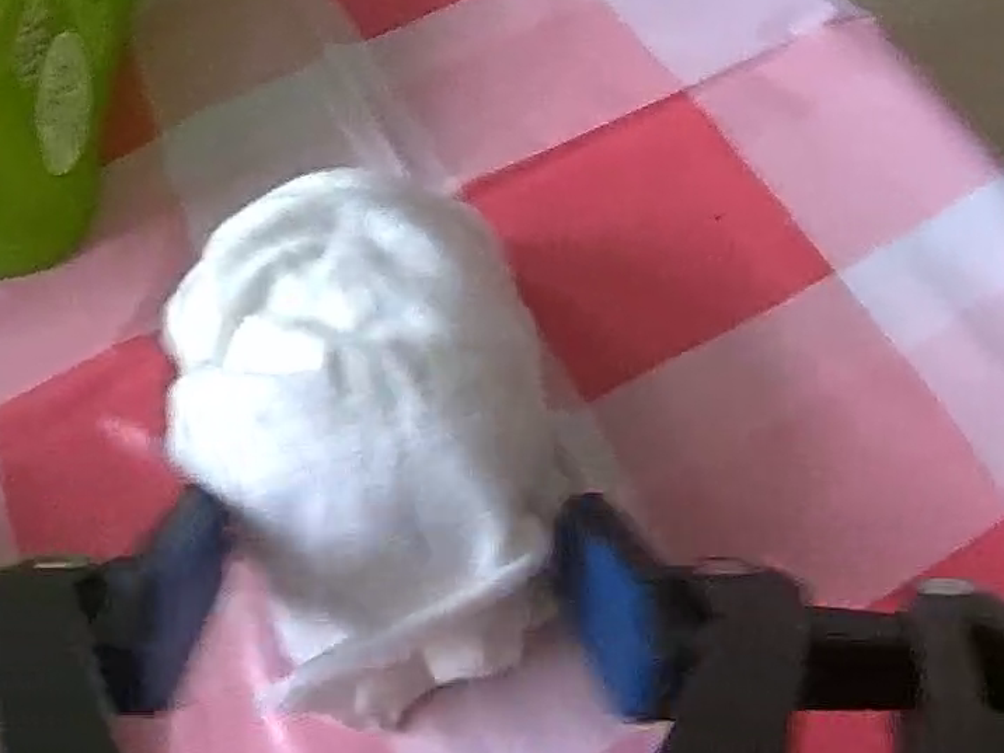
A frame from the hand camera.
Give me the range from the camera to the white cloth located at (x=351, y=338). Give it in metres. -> About 0.141 m.
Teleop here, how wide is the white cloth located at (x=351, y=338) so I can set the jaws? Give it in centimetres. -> About 4.8 cm.
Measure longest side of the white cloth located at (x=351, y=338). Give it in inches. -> About 3.1 in.
